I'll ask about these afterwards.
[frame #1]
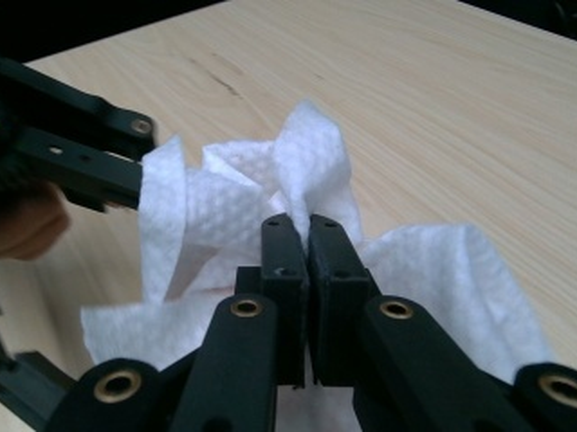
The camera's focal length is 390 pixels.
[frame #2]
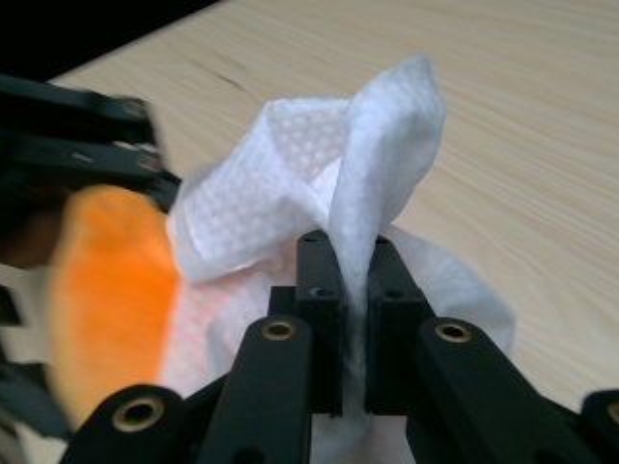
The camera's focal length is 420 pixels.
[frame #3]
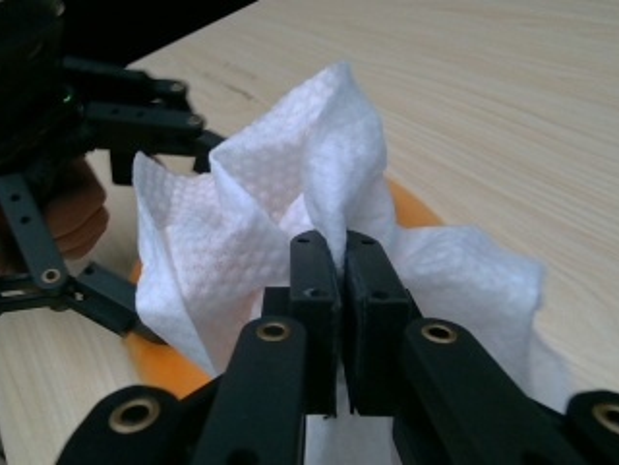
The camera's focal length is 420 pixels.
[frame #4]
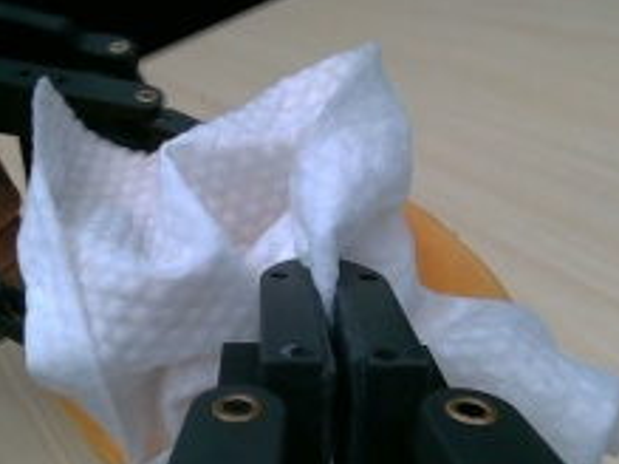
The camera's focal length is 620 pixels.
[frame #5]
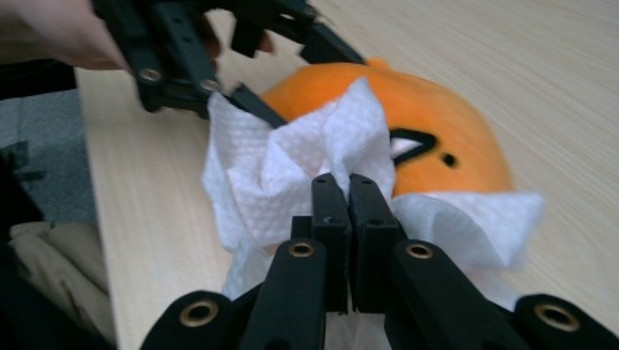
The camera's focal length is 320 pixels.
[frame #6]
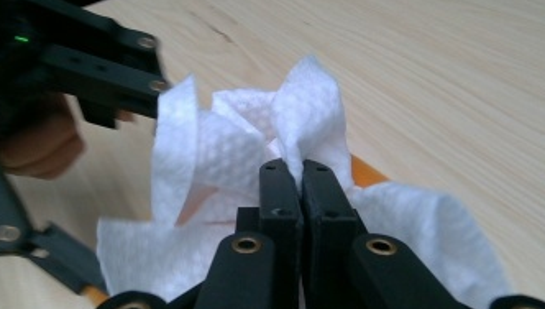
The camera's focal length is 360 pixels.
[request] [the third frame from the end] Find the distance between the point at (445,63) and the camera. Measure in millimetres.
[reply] 438
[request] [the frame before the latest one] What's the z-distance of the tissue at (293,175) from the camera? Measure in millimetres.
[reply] 109
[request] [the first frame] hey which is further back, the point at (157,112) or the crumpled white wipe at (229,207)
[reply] point at (157,112)
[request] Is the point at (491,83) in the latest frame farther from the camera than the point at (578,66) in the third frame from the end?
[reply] no
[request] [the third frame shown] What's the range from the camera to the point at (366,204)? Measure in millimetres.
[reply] 123
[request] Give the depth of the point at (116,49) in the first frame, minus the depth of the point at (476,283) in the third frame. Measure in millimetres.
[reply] 313
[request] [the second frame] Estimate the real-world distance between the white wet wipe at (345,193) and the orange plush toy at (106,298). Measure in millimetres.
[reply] 75
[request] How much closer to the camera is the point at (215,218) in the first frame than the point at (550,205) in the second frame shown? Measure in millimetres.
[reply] 152
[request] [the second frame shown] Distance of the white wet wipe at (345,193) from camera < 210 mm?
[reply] yes
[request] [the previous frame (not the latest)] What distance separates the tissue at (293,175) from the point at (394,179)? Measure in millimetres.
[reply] 40
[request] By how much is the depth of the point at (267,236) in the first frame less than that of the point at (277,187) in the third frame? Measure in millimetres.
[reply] 40
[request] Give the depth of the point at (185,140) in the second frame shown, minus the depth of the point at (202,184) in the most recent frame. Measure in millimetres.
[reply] 246
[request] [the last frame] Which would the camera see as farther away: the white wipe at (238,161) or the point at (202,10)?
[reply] point at (202,10)
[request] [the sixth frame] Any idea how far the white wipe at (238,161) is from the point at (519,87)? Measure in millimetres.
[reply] 288
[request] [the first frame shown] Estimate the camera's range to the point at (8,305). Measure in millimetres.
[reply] 216
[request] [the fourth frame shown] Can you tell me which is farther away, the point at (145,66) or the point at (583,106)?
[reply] point at (145,66)
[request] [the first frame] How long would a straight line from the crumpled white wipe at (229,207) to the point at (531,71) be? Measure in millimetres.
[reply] 400
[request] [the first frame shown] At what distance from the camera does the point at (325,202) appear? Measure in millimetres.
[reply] 128
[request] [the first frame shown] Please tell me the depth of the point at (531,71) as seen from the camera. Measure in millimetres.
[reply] 391
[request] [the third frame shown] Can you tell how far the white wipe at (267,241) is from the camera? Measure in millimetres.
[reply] 109
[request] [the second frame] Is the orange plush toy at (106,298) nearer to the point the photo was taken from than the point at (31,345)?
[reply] yes
